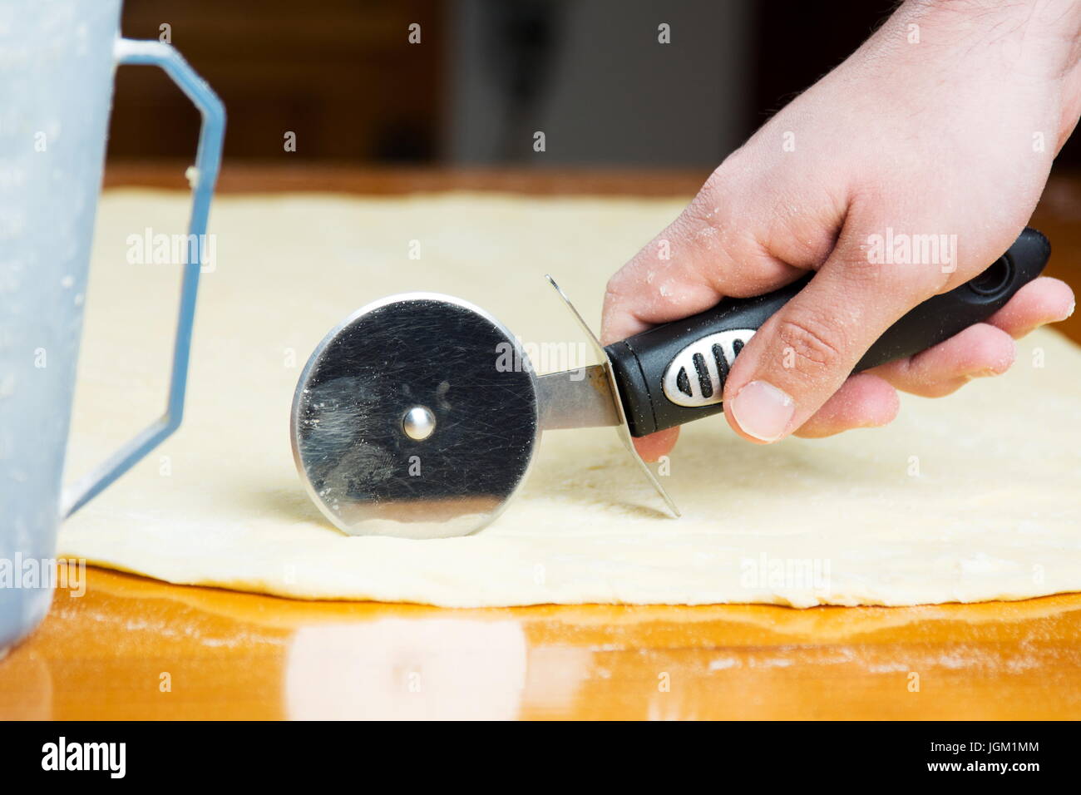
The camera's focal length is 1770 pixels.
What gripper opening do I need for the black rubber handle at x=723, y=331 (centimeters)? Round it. I'd say 3 centimeters.
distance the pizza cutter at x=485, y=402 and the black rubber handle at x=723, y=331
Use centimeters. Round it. 7 centimeters or so.
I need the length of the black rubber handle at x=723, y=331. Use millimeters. It comes to about 117 millimeters.
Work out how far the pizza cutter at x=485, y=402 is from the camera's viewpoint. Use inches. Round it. Around 18 inches.
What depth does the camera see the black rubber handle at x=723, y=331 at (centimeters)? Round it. 47 centimeters from the camera.
